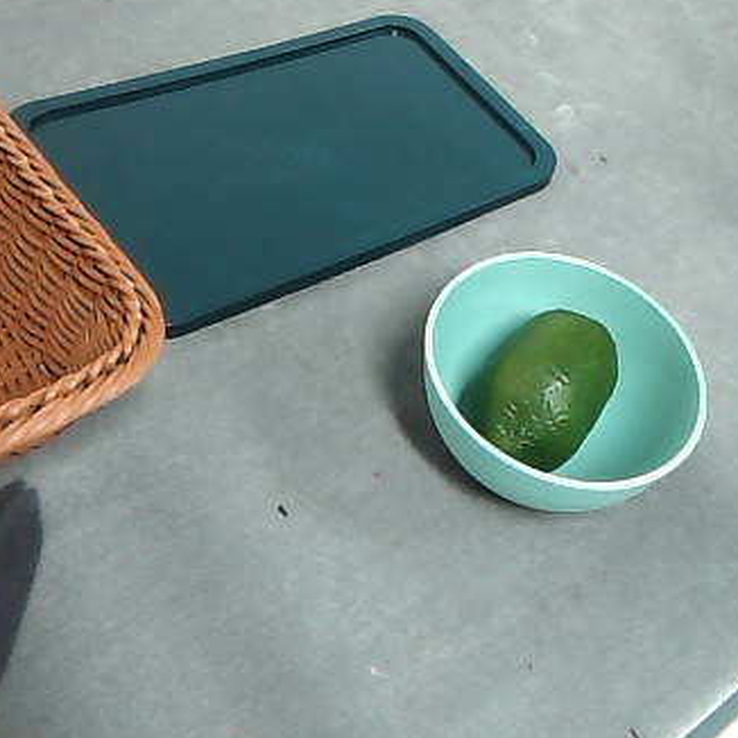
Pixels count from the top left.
[request] What side-to-side motion aligns the claw with the dark flat tray at pixel (284, 166)?
[reply] 0.076 meters to the left.
[request] Tell me the distance from the viewpoint to the dark flat tray at pixel (284, 166).
[reply] 0.547 meters.
